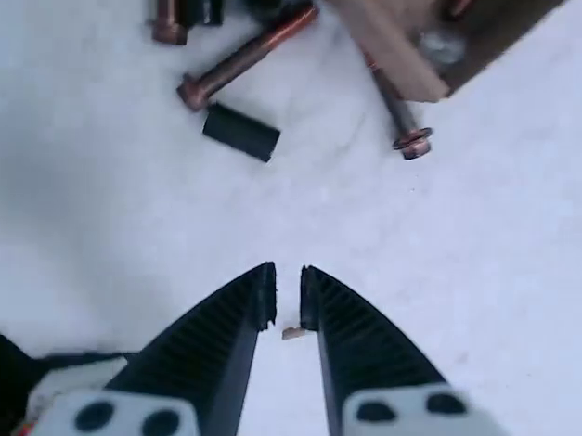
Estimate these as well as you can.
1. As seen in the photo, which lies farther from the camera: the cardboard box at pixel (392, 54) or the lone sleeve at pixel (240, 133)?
the lone sleeve
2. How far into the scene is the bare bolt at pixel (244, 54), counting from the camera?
18.6 cm
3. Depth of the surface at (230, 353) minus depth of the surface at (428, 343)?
-15.6 cm
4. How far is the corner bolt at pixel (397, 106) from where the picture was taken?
20.0 cm
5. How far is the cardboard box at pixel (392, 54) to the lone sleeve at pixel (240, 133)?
7.6 cm
